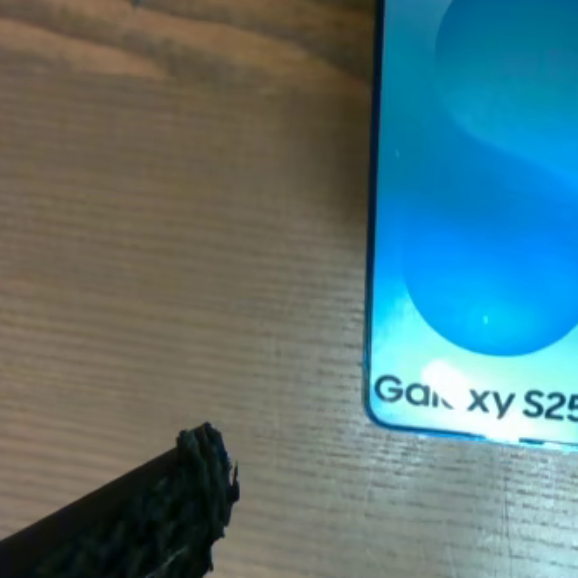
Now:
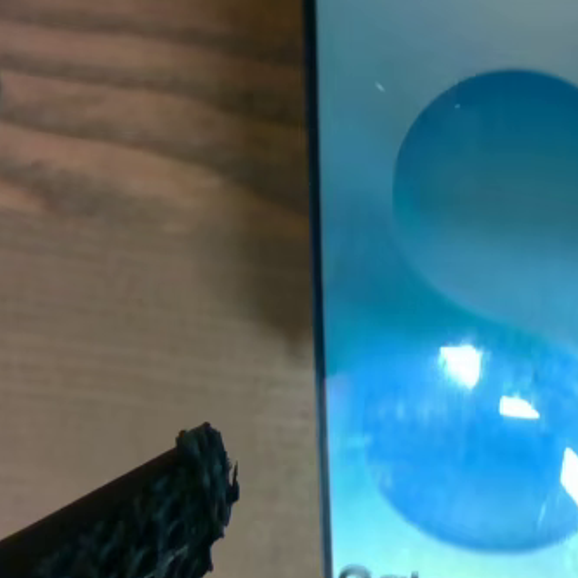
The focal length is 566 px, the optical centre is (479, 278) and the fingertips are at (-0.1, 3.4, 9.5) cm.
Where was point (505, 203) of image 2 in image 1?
[515, 67]
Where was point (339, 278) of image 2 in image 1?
[393, 120]
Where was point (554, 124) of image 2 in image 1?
[551, 6]
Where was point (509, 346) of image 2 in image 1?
[516, 180]
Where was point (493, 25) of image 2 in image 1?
out of view
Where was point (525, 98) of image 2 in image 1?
out of view
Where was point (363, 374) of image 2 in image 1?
[408, 202]
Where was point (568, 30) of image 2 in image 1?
out of view
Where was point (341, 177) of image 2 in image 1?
[397, 47]
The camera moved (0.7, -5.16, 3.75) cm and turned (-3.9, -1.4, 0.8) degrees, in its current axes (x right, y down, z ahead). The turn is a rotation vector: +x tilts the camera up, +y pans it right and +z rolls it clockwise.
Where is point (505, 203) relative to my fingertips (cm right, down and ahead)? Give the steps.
Same point in image 1: (515, 67)
Lens distortion: small
With the camera's turn undone = (515, 67) rotated by (3.9, 1.4, -0.8) degrees = (527, 21)
Disparity in y = 21 - 203 = -182 px
Pixels from centre = 21 - 278 = -257 px
Depth = (focal length × move down - pixels from centre × move ahead) / disparity = (566 × (-5.16) - (-257) × 3.75) / (-182) = (-2920.56 - (-963.75)) / (-182) = -1956.81 / (-182) = 10.8 cm
Right of the camera = (x - centre x) × depth / focal length = (505 - 479) × 10.8 / 566 = 0.5 cm
Down from the camera = (y - centre y) × depth / focal length = (203 - 278) × 10.8 / 566 = -1.4 cm
From the fingertips = (right, down, depth) - fingertips = (0.5, -1.4, 10.8) - (-0.1, 3.4, 9.5) = (0.6, -4.8, 1.3) cm
Between the fingers? no
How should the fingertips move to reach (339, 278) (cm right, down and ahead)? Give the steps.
Same point in image 1: (393, 120)
Lens distortion: small
With the camera's turn undone = (393, 120) rotated by (3.9, 1.4, -0.8) degrees = (403, 79)
Disparity in y = 79 - 278 = -199 px
Pixels from centre = 79 - 278 = -199 px
Depth = (focal length × move down - pixels from centre × move ahead) / disparity = (566 × (-5.16) - (-199) × 3.75) / (-199) = (-2920.56 - (-746.25)) / (-199) = -2174.31 / (-199) = 10.9 cm
Right of the camera = (x - centre x) × depth / focal length = (339 - 479) × 10.9 / 566 = -2.7 cm
Down from the camera = (y - centre y) × depth / focal length = (278 - 278) × 10.9 / 566 = 0.0 cm
From the fingertips = (right, down, depth) - fingertips = (-2.7, 0.0, 10.9) - (-0.1, 3.4, 9.5) = (-2.6, -3.4, 1.4) cm
Between the fingers? no
